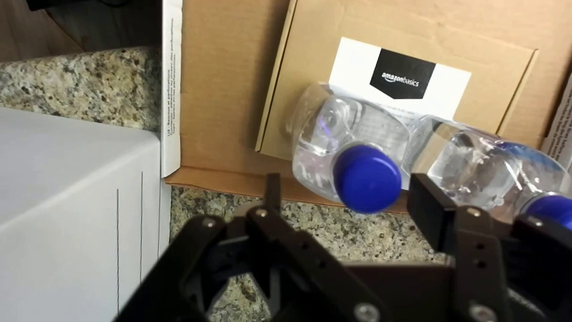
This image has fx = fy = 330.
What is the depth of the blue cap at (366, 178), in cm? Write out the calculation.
Physical size ~ 3.2 cm
Opposite edges: (351, 147), (382, 209)
Size in pixels = sqrt((382 - 351)**2 + (209 - 147)**2) = 69 px
Depth = focal length * physical size / size in pixels = 330 * 3.2 / 69 = 15.3 cm
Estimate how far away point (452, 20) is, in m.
0.312
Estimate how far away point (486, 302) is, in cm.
7.2
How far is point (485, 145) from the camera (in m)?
0.216
